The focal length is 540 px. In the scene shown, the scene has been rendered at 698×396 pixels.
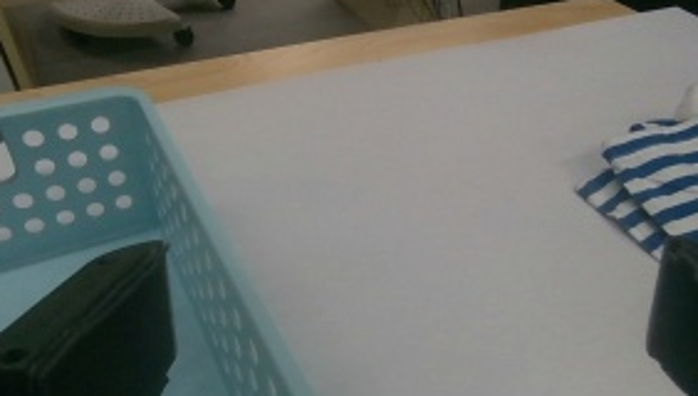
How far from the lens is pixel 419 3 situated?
1.71 metres

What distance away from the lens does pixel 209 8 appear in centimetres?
201.0

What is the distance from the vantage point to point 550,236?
1.053ft

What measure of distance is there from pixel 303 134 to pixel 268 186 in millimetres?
62

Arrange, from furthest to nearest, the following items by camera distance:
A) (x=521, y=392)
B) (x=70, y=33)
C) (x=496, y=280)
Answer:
(x=70, y=33)
(x=496, y=280)
(x=521, y=392)

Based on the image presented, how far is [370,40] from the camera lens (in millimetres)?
557

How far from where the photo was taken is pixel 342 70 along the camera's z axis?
1.517 ft

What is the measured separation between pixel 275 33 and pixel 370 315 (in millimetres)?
1747

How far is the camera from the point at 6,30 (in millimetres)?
1228

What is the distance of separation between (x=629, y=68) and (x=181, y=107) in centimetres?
39.9

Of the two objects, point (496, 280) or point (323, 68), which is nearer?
point (496, 280)

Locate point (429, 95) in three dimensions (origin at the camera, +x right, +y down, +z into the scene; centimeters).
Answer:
(6.5, -8.3, 44.0)

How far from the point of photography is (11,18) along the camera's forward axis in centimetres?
130.4

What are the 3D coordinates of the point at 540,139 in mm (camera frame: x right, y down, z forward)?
(143, -43, 401)

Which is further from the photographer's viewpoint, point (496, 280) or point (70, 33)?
point (70, 33)

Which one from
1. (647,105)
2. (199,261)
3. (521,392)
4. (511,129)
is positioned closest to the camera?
(199,261)

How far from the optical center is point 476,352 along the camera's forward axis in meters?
0.26

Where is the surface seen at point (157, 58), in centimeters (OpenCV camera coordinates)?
(-59.9, -43.5, 170.7)

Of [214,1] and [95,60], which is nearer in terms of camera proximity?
[95,60]

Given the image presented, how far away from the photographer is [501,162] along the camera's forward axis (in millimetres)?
377

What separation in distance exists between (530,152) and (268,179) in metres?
0.19

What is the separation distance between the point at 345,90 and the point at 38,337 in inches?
15.41

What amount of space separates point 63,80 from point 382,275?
62.84 inches
